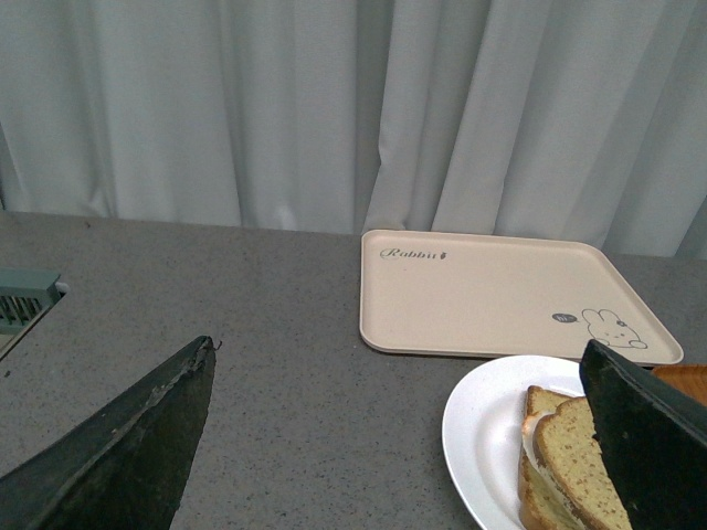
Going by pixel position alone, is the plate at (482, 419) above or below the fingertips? Below
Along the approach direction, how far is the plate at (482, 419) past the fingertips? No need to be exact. Approximately 8 in
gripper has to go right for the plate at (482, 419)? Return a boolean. True
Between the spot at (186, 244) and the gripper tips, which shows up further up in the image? The spot at (186, 244)
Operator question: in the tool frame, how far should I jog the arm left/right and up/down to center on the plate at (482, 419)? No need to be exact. Right 4 in, down 10 in
